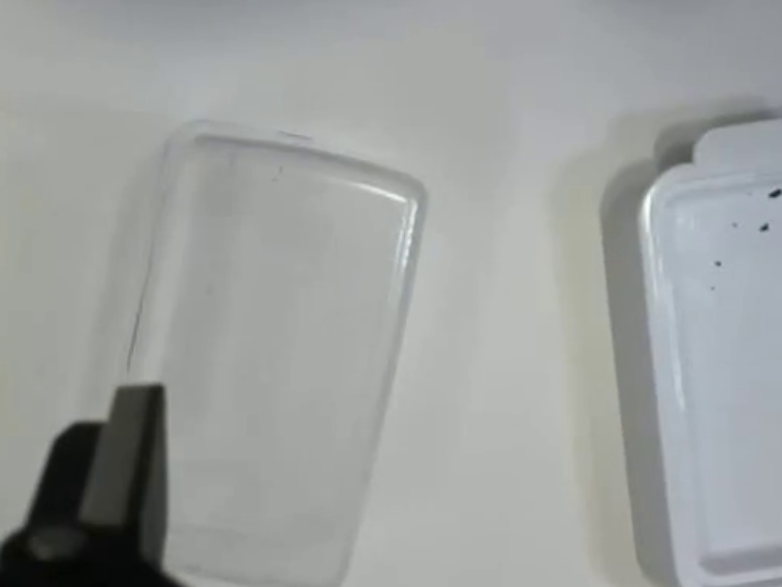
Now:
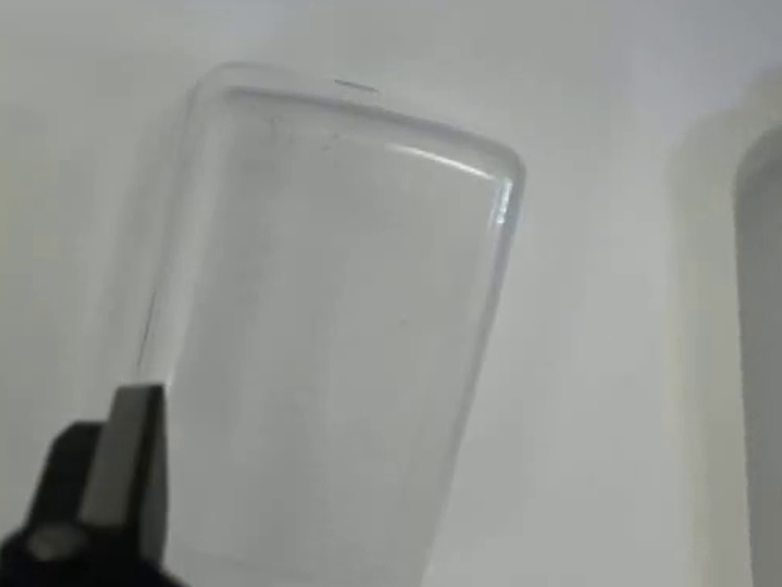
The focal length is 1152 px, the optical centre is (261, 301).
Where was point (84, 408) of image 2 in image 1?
[81, 409]
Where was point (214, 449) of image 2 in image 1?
[187, 432]
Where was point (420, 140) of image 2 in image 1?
[348, 176]
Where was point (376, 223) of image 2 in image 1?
[314, 243]
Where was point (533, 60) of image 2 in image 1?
[435, 111]
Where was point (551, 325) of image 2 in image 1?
[459, 323]
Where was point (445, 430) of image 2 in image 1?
[376, 412]
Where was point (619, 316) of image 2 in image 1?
[512, 314]
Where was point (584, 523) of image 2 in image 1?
[492, 486]
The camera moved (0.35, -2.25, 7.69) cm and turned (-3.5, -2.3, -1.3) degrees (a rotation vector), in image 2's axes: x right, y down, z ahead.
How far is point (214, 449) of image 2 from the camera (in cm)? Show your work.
Match in image 1: (187, 432)
Lens distortion: small
With the camera's turn undone = (187, 432) rotated by (3.5, 2.3, 1.3) degrees = (231, 360)
Shift in y = 360 − 449 = -89 px
Pixels from centre = 360 − 301 = 59 px
Depth = (focal length × move down − pixels from centre × move ahead) / shift = (1152 × (-2.25) − 59 × 7.69) / (-89) = (-2592 − 453.71) / (-89) = -3045.71 / (-89) = 34.2 cm
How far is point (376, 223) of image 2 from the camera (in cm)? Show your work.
Match in image 1: (314, 243)
Lens distortion: small
With the camera's turn undone = (314, 243) rotated by (3.5, 2.3, 1.3) degrees = (363, 174)
Shift in y = 174 − 223 = -49 px
Pixels from centre = 174 − 301 = -127 px
Depth = (focal length × move down − pixels from centre × move ahead) / shift = (1152 × (-2.25) − (-127) × 7.69) / (-49) = (-2592 − (-976.63)) / (-49) = -1615.37 / (-49) = 33.0 cm
